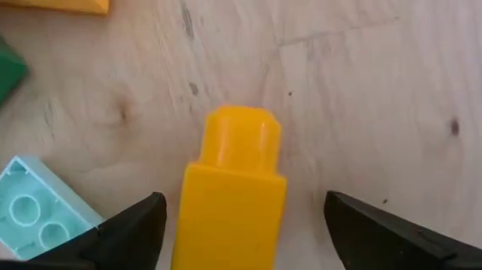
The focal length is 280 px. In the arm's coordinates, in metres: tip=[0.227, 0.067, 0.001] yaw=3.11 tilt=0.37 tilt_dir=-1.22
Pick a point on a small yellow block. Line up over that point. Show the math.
Small yellow block: at (232, 214)
Going straight down, the gripper lands at: (244, 202)
Error right in the image ≈ -0.002 m
Error up in the image ≈ 0.002 m
Image right, in the arm's axes = (cos(yaw), sin(yaw)) = (cos(3.11), sin(3.11)) = (-1.000, 0.032)
Image up, in the arm's axes = (-sin(yaw), cos(yaw)) = (-0.032, -1.000)
Move = error right × image right + error up × image up = -0.002 × (-1.000, 0.032) + 0.002 × (-0.032, -1.000) = (0.002, -0.002) m
Target = tip + move = (0.227, 0.067) + (0.002, -0.002) = (0.229, 0.065) m
Length of the move = √(0.002² + (-0.002)²) = 0.003 m
Lined up to begin with (within 0.02 m)? 0.003 < 0.02, so yes
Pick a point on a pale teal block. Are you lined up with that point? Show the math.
Pale teal block: at (28, 210)
Going straight down, the gripper lands at: (244, 202)
Error right in the image ≈ -0.090 m
Error up in the image ≈ -0.005 m
Image right, in the arm's axes = (cos(yaw), sin(yaw)) = (cos(3.11), sin(3.11)) = (-1.000, 0.032)
Image up, in the arm's axes = (-sin(yaw), cos(yaw)) = (-0.032, -1.000)
Move = error right × image right + error up × image up = -0.090 × (-1.000, 0.032) + (-0.005) × (-0.032, -1.000) = (0.090, 0.002) m
Target = tip + move = (0.227, 0.067) + (0.090, 0.002) = (0.317, 0.069) m
Length of the move = √(0.090² + 0.002²) = 0.090 m
Lined up (within 0.02 m)? 0.090 ≥ 0.02, so no
